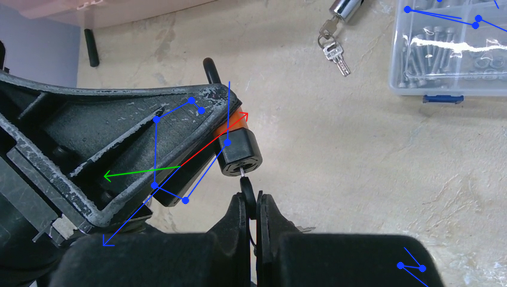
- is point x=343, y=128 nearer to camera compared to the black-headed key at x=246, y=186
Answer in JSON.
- {"answer": false}
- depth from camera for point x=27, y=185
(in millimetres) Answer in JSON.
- {"answer_mm": 107}
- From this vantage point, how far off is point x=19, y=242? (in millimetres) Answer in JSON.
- {"answer_mm": 122}
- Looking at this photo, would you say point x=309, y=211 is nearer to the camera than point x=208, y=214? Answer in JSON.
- {"answer": true}
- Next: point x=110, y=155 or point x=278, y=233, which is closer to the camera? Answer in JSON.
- {"answer": "point x=278, y=233"}
